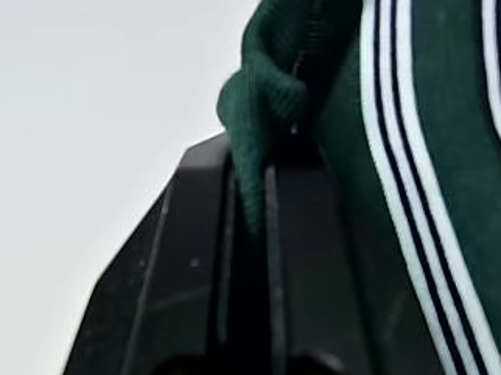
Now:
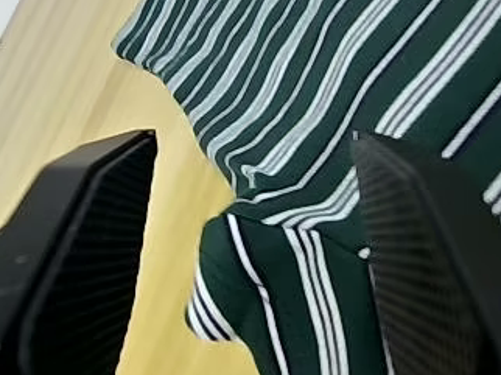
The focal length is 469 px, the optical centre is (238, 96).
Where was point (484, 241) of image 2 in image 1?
on the gripper
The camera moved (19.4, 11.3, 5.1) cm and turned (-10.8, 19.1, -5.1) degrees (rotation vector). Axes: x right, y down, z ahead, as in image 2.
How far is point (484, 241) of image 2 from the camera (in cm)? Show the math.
In image 1: it moves with the camera, so can't triangulate
Estimated depth ≈ 6.1 cm
